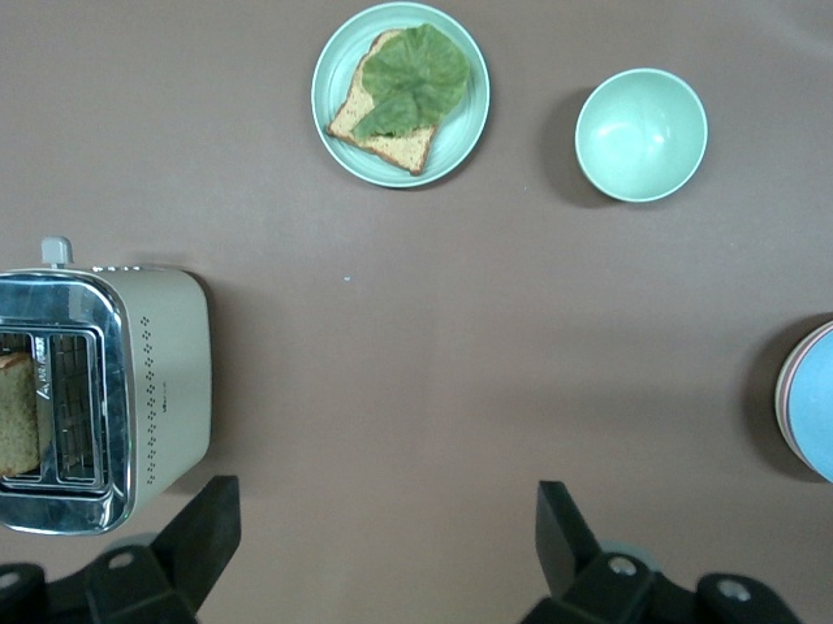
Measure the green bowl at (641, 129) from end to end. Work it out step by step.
True size ≈ 13.8 cm
Edges: (575, 134), (707, 134)
Size in the image = 707 - 575 = 132 px
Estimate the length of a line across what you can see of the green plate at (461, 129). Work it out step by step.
True size ≈ 20.0 cm
Edges: (311, 94), (488, 94)
Size in the image = 488 - 311 = 177 px
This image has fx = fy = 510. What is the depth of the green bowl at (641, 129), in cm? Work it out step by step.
Distance from the camera = focal length × true size / size in the image = 510 × 13.8 / 132 = 53.3 cm
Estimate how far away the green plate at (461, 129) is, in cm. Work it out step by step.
Distance from the camera = focal length × true size / size in the image = 510 × 20.0 / 177 = 57.6 cm
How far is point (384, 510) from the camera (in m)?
0.63
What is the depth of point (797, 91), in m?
0.56
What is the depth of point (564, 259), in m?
0.59
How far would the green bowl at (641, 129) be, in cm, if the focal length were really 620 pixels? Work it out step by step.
Distance from the camera = focal length × true size / size in the image = 620 × 13.8 / 132 = 64.8 cm
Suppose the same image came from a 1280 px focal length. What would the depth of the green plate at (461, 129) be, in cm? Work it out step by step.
Distance from the camera = focal length × true size / size in the image = 1280 × 20.0 / 177 = 144.6 cm
